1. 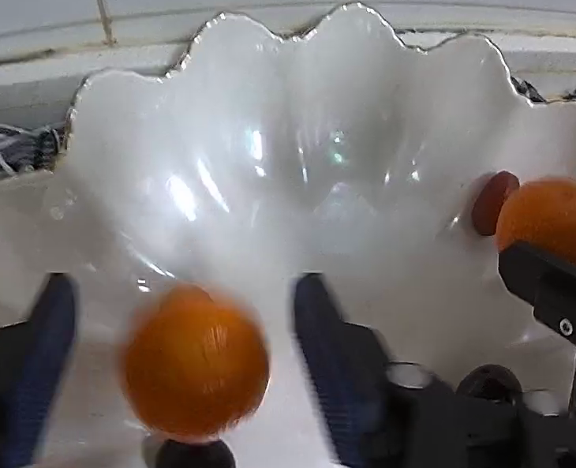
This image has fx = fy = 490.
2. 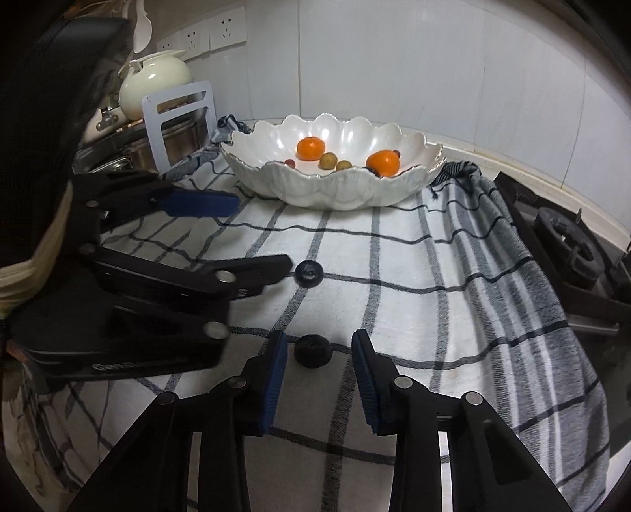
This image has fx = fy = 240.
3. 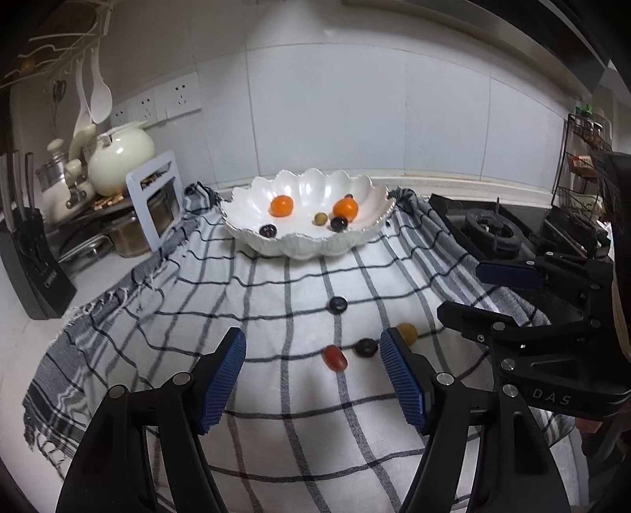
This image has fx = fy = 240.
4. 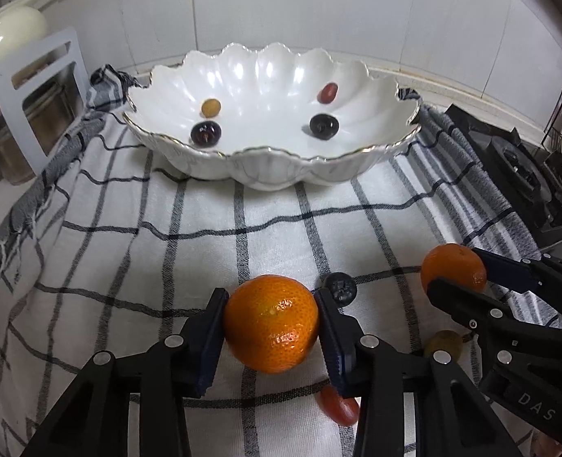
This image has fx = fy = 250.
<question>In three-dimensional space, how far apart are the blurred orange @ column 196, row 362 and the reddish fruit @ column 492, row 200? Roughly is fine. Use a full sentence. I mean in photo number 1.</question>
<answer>The actual distance between the blurred orange @ column 196, row 362 and the reddish fruit @ column 492, row 200 is close to 169 millimeters.</answer>
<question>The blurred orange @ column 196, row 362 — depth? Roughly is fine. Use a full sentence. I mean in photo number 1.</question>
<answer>The camera sees the blurred orange @ column 196, row 362 at a depth of 105 millimeters.</answer>
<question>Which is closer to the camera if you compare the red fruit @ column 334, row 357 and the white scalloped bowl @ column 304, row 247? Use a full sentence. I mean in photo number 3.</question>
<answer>Comparing the red fruit @ column 334, row 357 with the white scalloped bowl @ column 304, row 247, the nearer to the camera is the red fruit.</answer>
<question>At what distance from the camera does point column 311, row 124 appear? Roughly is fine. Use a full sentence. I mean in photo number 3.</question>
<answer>Looking through the camera, point column 311, row 124 is about 449 millimeters away.</answer>
